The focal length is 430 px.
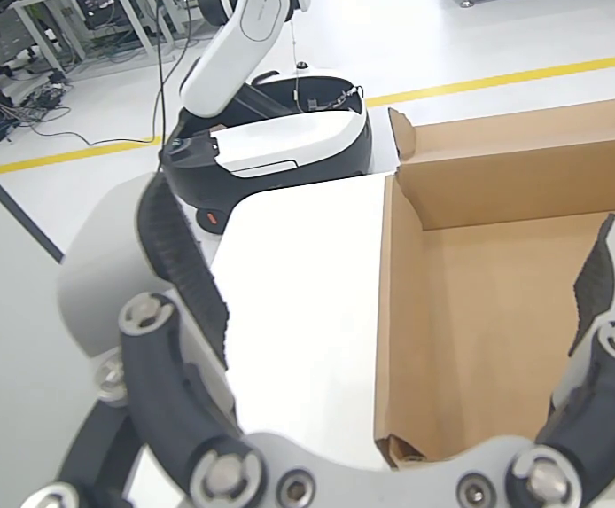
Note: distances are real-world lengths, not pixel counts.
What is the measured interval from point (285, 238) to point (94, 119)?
9.287ft

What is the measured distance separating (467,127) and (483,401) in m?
0.40

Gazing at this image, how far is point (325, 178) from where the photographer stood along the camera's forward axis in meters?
1.37

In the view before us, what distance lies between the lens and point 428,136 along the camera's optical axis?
1.821 ft

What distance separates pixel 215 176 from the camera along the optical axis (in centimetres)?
138.5

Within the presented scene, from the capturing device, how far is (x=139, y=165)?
2.24 meters

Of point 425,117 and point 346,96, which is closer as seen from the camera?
point 346,96

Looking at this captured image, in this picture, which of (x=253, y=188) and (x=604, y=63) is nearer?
(x=253, y=188)

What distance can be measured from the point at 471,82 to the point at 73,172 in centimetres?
210.6

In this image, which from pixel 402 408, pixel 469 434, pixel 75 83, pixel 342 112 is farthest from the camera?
pixel 75 83

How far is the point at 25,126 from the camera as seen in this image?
3.01 m

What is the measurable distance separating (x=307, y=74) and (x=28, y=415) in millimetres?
1416

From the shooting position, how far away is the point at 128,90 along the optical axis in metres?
2.96

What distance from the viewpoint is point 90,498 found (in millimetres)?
81

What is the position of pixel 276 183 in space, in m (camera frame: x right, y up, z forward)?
(-0.100, 0.223, 1.371)

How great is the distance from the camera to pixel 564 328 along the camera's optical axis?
0.892ft

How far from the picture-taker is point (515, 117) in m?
0.52

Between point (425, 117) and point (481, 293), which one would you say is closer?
point (481, 293)

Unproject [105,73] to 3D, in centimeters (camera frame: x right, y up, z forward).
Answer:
(-155.2, 137.8, 332.6)

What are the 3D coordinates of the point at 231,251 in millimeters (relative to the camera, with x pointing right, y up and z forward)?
(-74, 4, 444)

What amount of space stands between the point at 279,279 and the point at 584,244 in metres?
0.27

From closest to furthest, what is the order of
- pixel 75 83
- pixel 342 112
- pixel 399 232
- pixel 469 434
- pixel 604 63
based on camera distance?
pixel 469 434 → pixel 399 232 → pixel 342 112 → pixel 604 63 → pixel 75 83

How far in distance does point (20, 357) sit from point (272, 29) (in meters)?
1.07
